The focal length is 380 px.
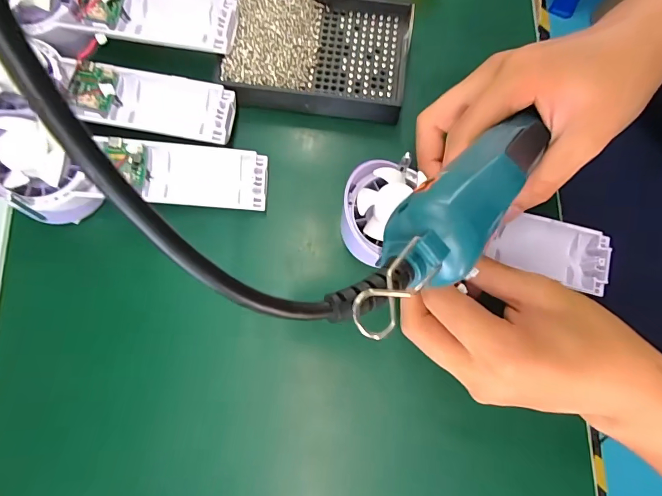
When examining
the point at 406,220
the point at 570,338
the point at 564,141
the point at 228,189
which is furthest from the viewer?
the point at 228,189

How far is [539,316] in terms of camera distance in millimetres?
196

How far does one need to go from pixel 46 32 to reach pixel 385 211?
266 mm

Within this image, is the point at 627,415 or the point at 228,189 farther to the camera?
the point at 228,189

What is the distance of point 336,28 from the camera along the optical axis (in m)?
0.296

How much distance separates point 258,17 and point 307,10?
39 millimetres

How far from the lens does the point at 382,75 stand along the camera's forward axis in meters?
0.290

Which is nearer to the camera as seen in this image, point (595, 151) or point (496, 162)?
point (496, 162)

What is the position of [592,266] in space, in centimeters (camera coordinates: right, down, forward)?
(17.1, 1.3, 25.0)

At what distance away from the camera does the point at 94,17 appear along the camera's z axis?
0.266 m

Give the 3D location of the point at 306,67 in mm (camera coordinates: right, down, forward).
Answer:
(-18, -134, 285)

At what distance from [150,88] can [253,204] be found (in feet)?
0.366

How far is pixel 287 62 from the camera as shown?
0.282 metres

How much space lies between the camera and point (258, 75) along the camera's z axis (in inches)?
10.81

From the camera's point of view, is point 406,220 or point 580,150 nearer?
point 406,220

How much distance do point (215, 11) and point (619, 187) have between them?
31.8 cm

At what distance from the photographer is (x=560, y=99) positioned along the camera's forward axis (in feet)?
0.663

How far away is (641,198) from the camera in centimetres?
27.6

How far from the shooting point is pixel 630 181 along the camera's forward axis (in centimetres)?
28.0

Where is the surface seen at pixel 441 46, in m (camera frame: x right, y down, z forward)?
(0.087, -0.159, 0.305)

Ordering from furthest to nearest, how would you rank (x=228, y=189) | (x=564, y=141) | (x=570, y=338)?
(x=228, y=189) > (x=564, y=141) > (x=570, y=338)

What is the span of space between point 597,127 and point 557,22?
1.231 metres
